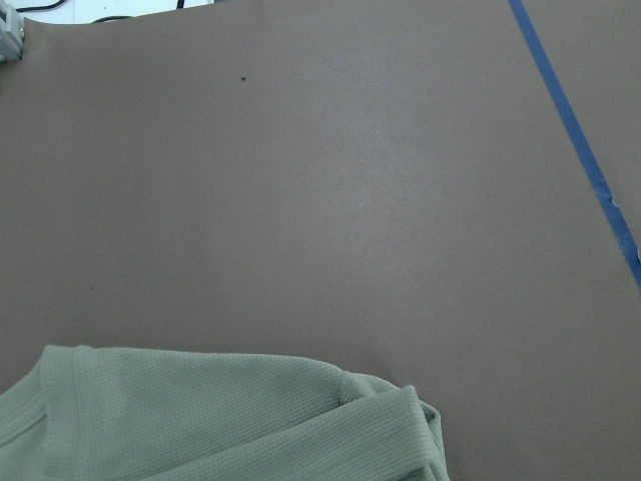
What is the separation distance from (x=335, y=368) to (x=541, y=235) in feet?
0.498

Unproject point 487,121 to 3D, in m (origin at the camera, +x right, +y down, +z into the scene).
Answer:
(0.114, -0.081, 0.319)

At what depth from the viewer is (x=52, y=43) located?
0.352 meters

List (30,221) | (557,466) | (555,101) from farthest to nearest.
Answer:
(555,101)
(30,221)
(557,466)

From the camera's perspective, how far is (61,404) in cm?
25.5

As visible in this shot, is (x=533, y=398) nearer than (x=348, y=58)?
Yes

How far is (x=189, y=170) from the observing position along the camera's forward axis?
1.016 ft

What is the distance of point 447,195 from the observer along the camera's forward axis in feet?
0.982

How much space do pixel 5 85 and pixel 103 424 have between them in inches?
10.11

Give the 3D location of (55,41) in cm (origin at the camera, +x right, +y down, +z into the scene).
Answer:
(-20.3, -15.1, 35.3)

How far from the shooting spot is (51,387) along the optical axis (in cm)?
25.9

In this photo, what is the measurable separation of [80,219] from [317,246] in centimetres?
15.4

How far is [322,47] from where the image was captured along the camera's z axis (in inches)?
13.66

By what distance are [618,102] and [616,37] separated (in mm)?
61

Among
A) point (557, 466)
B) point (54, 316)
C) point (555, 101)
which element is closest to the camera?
point (557, 466)

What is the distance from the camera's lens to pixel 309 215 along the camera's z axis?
0.295 meters

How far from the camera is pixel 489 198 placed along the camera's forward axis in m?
0.298

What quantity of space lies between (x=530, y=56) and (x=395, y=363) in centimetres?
24.5

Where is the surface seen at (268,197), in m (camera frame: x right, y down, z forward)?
(-0.034, -0.027, 0.300)

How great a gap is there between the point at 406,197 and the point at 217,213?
12.2 cm

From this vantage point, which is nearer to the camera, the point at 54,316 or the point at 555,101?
the point at 54,316

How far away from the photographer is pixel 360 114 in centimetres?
32.4

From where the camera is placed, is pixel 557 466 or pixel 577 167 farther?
pixel 577 167
